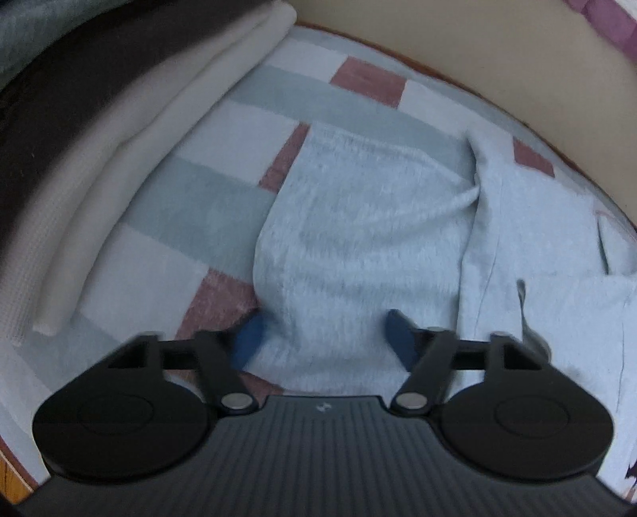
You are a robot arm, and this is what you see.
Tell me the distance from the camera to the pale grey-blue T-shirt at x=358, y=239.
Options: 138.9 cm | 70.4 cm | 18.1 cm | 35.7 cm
18.1 cm
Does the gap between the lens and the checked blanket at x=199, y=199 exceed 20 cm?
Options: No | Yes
No
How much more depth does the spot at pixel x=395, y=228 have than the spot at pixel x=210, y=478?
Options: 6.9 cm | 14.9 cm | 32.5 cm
14.9 cm
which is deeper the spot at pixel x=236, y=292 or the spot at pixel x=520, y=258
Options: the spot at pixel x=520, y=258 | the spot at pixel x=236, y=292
the spot at pixel x=520, y=258
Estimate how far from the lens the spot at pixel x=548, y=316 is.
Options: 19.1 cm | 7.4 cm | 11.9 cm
19.1 cm
